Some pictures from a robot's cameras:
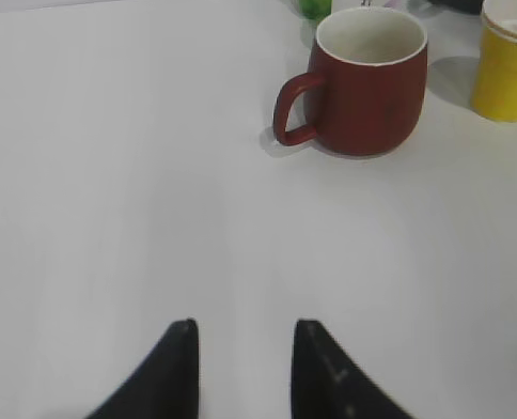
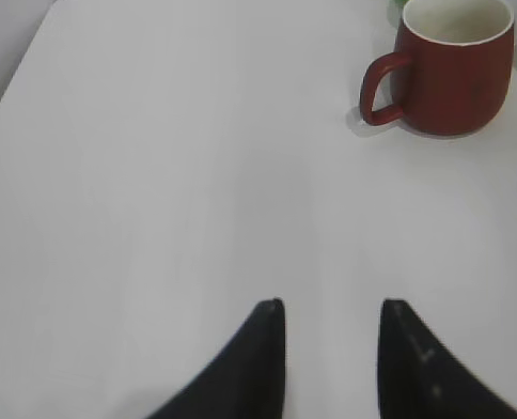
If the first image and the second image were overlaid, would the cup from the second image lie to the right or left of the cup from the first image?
right
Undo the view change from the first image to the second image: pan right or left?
right
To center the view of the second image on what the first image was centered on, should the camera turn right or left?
right
